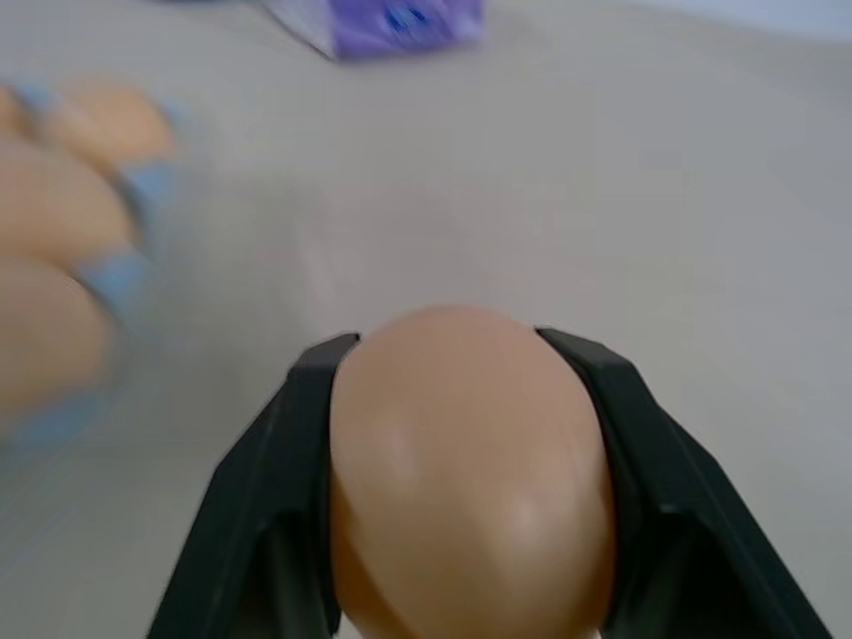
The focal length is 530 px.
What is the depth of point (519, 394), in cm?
6.5
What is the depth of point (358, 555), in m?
0.061
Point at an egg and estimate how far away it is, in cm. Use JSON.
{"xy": [474, 511], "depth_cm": 5.7}
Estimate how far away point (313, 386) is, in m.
0.070
